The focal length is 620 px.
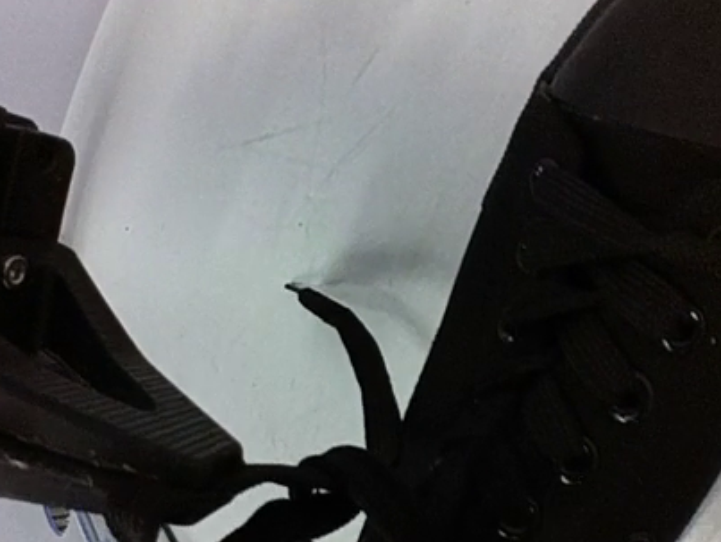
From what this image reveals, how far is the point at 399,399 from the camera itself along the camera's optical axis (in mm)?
205

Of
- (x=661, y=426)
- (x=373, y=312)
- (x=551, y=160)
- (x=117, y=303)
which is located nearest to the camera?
(x=661, y=426)

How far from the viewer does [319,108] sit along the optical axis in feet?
0.837

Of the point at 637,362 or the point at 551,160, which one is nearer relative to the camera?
the point at 637,362

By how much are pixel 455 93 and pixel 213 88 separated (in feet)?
0.565

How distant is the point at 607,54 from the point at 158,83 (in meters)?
0.331

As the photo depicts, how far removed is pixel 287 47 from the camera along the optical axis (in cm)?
27.9

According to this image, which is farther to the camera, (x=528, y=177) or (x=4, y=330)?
(x=528, y=177)

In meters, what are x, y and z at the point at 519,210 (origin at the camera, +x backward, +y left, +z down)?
(-0.138, -0.036, -0.014)

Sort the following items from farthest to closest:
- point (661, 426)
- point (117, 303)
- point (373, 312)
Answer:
point (117, 303), point (373, 312), point (661, 426)

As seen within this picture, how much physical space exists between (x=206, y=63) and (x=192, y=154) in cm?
5.6

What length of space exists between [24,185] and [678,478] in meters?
0.151

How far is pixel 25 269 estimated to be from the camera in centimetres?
11.4

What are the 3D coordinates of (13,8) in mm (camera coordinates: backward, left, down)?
(-468, 317, -241)

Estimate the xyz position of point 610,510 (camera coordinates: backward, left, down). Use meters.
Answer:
(-0.105, -0.048, 0.046)

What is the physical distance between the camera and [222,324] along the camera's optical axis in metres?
0.288

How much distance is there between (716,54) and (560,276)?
5.7 centimetres

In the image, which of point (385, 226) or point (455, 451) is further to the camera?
point (385, 226)

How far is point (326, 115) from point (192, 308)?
0.414 ft

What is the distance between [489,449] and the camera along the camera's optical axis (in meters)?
0.118

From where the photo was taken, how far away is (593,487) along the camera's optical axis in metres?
0.107

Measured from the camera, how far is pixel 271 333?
261 millimetres

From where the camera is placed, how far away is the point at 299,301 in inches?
9.82
